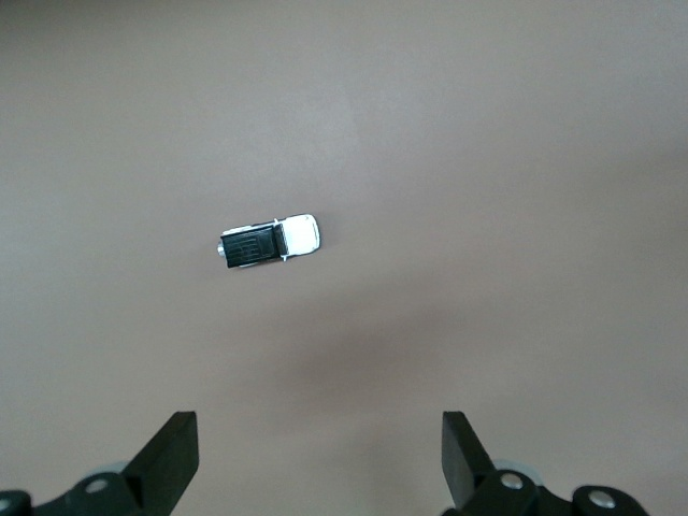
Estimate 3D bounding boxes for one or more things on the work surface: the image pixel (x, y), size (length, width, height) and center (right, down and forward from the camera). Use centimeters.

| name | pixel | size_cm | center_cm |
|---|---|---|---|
| white toy car | [297, 234] | [12.7, 5.1, 4.2] | [-9.7, -2.3, 55.1] |

